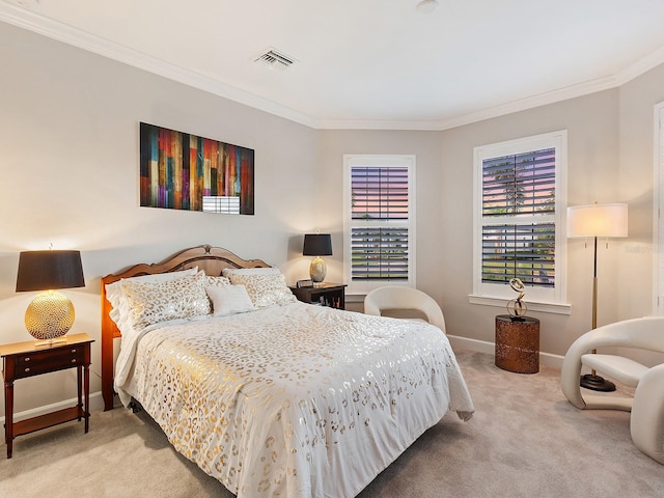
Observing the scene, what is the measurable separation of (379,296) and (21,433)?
311cm

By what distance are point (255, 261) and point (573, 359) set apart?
3.02m

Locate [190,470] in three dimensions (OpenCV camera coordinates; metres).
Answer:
(-0.81, 1.27, 1.99)

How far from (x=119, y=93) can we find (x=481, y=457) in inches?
149

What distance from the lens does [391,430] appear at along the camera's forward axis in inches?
74.2

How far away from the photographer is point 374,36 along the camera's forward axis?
2.72m

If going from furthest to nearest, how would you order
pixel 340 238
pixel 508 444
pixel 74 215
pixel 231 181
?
pixel 340 238 → pixel 231 181 → pixel 74 215 → pixel 508 444

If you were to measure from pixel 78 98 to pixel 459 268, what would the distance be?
13.9ft

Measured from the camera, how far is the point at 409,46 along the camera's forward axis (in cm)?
284

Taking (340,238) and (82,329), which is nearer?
(82,329)

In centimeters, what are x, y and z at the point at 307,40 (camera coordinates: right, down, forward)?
(-19, -166, 278)

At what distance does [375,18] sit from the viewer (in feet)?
8.18

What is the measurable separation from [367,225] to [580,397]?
9.13 ft

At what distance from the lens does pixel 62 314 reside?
2365 millimetres

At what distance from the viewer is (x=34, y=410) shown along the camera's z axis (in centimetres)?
253

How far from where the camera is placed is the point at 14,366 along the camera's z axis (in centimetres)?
213

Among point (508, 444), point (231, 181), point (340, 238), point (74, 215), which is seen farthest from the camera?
point (340, 238)

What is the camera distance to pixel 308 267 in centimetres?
450

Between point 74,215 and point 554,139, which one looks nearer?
point 74,215

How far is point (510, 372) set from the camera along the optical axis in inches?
139

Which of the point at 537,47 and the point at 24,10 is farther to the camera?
the point at 537,47

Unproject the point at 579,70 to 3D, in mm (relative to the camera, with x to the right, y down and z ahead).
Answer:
(2311, -1671, 3248)

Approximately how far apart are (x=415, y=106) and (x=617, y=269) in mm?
2682
